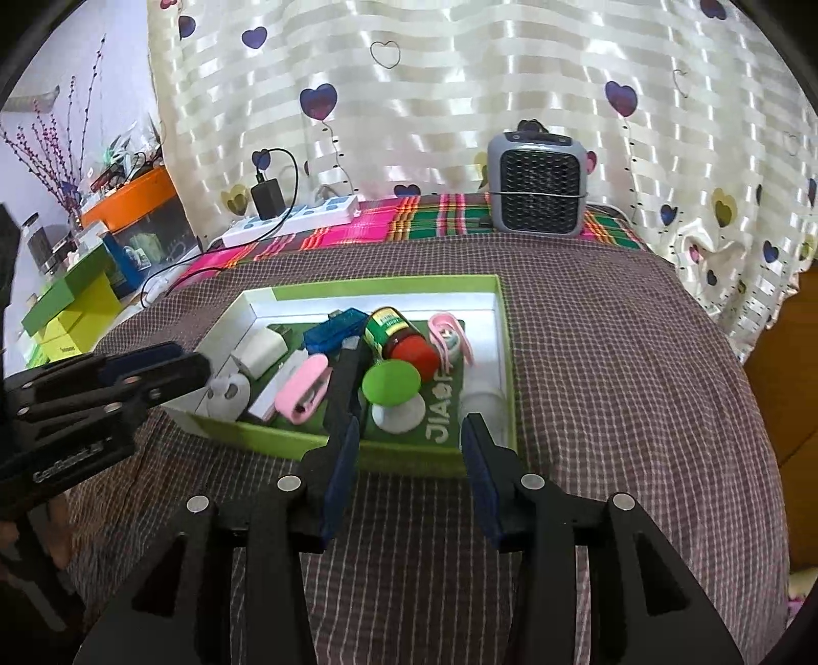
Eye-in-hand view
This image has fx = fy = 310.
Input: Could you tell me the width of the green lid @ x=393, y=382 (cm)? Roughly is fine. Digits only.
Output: 3
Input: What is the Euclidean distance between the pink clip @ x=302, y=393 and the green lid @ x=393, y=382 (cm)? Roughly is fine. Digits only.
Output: 6
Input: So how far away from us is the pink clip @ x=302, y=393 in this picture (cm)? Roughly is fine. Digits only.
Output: 19
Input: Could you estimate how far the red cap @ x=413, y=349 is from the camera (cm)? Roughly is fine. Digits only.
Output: 19
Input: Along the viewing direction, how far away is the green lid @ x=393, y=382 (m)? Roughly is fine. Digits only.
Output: 0.18
